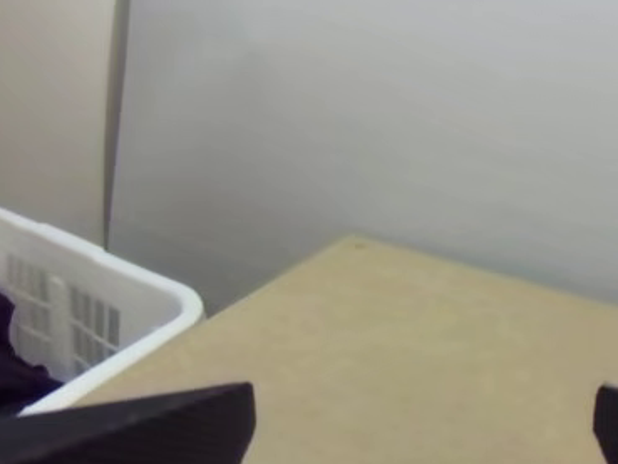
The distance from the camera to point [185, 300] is 44.6 centimetres.
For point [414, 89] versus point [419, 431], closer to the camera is point [419, 431].
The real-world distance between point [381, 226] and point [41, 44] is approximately 61.0 centimetres.
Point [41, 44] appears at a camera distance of 80.5 centimetres.
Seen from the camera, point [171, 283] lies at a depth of 46.4 centimetres.
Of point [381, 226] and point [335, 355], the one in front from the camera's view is point [335, 355].
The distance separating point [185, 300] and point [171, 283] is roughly 2.6 centimetres.
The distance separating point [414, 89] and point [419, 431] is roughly 39.1 centimetres.
